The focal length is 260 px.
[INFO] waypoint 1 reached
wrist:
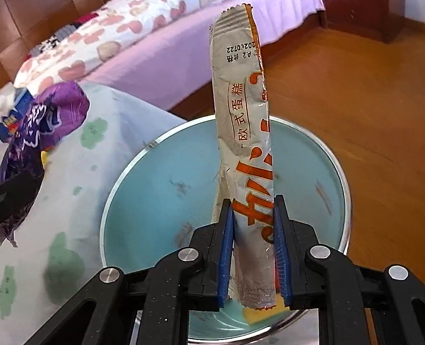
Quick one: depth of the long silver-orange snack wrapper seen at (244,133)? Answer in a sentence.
I'd say 10.8 centimeters.
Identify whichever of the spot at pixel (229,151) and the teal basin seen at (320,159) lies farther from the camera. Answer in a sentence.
That would be the teal basin seen at (320,159).
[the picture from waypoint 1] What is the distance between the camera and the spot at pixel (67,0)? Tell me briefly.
Approximately 238.4 centimeters.
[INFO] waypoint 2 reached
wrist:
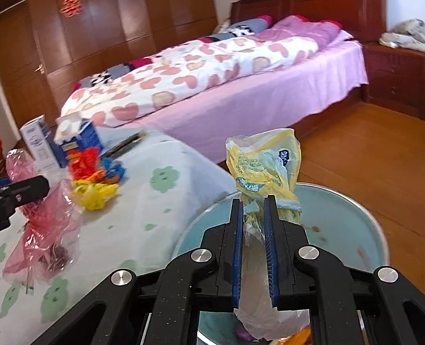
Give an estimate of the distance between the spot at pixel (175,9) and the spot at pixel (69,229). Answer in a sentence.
I get 381.8 centimeters.
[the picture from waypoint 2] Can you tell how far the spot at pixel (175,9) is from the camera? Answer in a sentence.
It's roughly 315.3 centimeters from the lens.
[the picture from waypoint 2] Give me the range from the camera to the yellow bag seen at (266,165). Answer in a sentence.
It's 14.5 centimeters away.
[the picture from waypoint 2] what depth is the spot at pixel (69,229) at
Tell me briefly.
Approximately 18.0 centimeters.
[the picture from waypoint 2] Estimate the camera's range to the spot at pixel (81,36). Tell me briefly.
275.9 centimeters from the camera.
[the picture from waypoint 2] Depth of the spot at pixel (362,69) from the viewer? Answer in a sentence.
The spot at pixel (362,69) sits about 151.7 centimeters away.
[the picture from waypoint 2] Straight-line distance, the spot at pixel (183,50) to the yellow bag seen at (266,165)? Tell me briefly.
Around 196.8 centimeters.
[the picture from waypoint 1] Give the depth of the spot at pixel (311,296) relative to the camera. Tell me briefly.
6.6 centimeters.
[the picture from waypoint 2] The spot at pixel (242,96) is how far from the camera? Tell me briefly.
Maybe 119.1 centimeters.
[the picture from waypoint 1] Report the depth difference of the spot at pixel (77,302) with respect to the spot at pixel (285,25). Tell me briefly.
Close to -127.3 centimeters.
